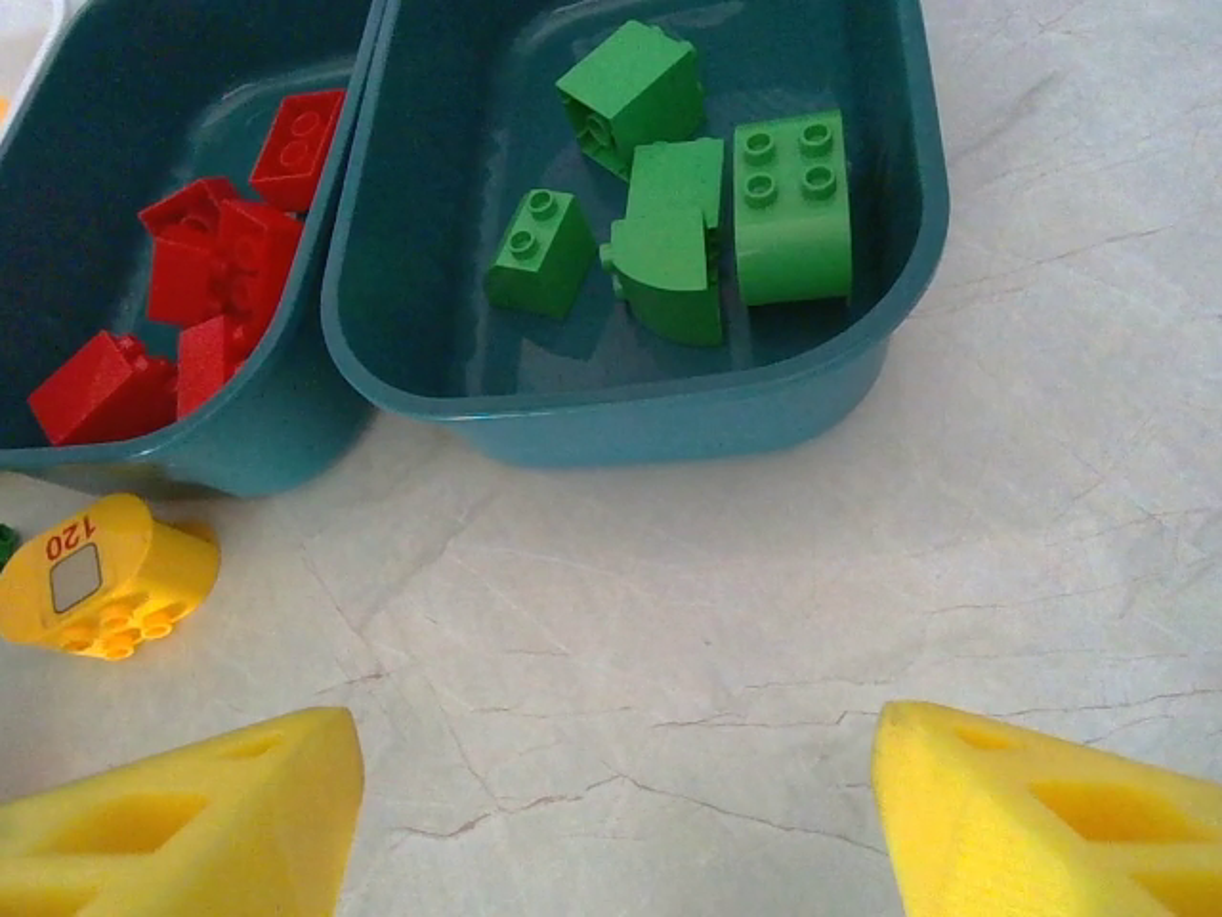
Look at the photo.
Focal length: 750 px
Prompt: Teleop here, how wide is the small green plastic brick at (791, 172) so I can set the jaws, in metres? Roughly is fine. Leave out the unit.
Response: 0.03

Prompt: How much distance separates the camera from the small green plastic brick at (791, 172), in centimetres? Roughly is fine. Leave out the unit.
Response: 21

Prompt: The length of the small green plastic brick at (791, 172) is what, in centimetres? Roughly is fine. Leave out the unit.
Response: 5

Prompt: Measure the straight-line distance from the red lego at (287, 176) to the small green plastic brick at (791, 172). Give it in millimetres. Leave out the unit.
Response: 206

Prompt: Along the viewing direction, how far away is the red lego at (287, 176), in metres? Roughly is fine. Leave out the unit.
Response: 0.30

